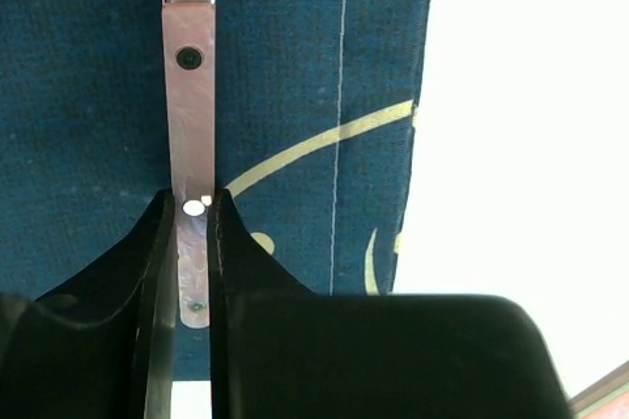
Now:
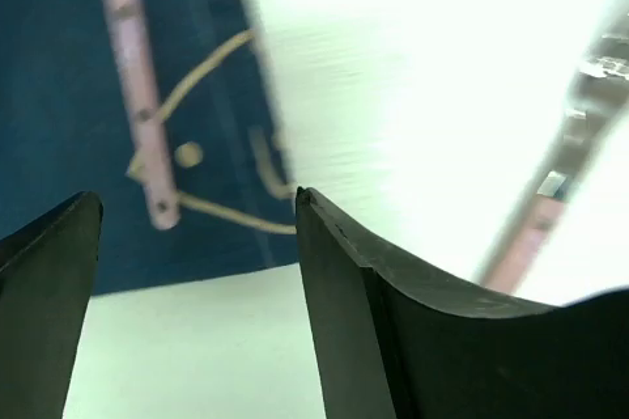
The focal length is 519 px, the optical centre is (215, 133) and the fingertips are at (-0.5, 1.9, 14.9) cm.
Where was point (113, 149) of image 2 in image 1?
[139, 223]
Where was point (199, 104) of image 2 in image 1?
[288, 189]
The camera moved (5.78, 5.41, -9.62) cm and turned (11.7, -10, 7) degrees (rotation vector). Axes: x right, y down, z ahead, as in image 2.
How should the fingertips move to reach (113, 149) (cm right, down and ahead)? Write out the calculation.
Match in image 1: (139, 223)
Lens distortion: small
Without the rotation = (139, 223) rotated by (-11.7, 10, -7) degrees = (247, 340)
Shift in y = 340 - 149 = 191 px
Pixels from centre = 340 - 133 = 207 px
Depth = (focal length · move down - pixels from centre · move ahead) / shift = (519 · 5.41 - 207 · (-9.62)) / 191 = (2807.79 - (-1991.34)) / 191 = 4799.13 / 191 = 25.1 cm
Right of the camera = (x - centre x) · depth / focal length = (113 - 215) · 25.1 / 519 = -4.9 cm
Down from the camera = (y - centre y) · depth / focal length = (149 - 133) · 25.1 / 519 = 0.8 cm
From the fingertips = (right, down, depth) - fingertips = (-4.9, 0.8, 25.1) - (-0.5, 1.9, 14.9) = (-4.4, -1.1, 10.2) cm
Between the fingers? no
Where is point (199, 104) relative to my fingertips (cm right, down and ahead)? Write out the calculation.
Match in image 1: (288, 189)
Lens distortion: small
Without the rotation = (288, 189) rotated by (-11.7, 10, -7) degrees = (403, 289)
Shift in x = 403 - 199 = 204 px
Pixels from centre = 403 - 215 = 188 px
Depth = (focal length · move right - pixels from centre · move ahead) / shift = (519 · 5.78 - 188 · (-9.62)) / 204 = (2999.82 - (-1808.56)) / 204 = 4808.38 / 204 = 23.6 cm
Right of the camera = (x - centre x) · depth / focal length = (199 - 215) · 23.6 / 519 = -0.7 cm
Down from the camera = (y - centre y) · depth / focal length = (104 - 133) · 23.6 / 519 = -1.3 cm
From the fingertips = (right, down, depth) - fingertips = (-0.7, -1.3, 23.6) - (-0.5, 1.9, 14.9) = (-0.2, -3.2, 8.7) cm
Between the fingers? no
